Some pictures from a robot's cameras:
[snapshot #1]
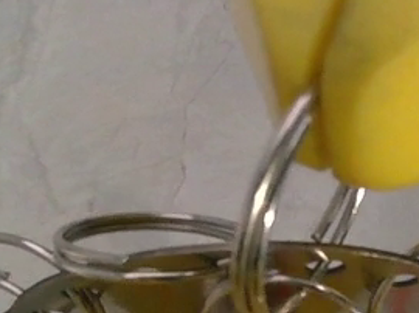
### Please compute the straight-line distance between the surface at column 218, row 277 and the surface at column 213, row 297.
Approx. 0.3 centimetres.

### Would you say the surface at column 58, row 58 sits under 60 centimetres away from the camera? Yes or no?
Yes.

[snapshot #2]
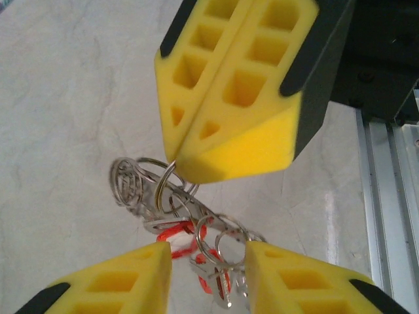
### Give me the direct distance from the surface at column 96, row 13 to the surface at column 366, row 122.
Approx. 54.5 centimetres.

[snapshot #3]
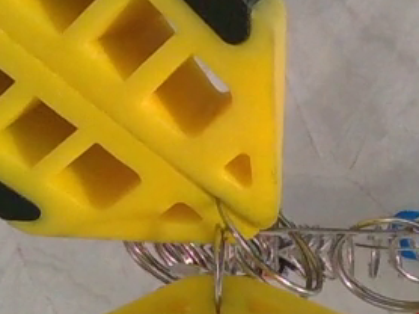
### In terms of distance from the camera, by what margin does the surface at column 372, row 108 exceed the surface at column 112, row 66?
Approx. 22.3 centimetres.

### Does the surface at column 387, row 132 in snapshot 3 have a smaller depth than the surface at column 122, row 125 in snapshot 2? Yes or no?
Yes.

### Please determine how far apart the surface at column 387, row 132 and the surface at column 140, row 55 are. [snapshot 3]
Approx. 23.6 centimetres.

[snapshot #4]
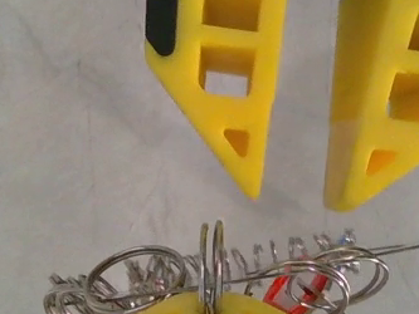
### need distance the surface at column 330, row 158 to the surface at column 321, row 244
Approx. 22.1 centimetres.

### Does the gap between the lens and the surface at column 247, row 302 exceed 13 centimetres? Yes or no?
No.

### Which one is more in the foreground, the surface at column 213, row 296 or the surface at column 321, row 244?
The surface at column 213, row 296.

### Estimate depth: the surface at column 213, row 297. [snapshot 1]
Approx. 8.3 centimetres.

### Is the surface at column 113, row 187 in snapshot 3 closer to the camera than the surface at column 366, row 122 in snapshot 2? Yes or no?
Yes.

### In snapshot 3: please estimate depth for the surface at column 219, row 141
Approx. 8.6 centimetres.

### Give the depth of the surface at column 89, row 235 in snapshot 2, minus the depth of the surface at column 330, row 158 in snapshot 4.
18.2 centimetres.

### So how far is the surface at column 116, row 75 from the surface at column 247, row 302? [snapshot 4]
Approx. 30.3 centimetres.

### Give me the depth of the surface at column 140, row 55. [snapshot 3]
Approx. 8.2 centimetres.

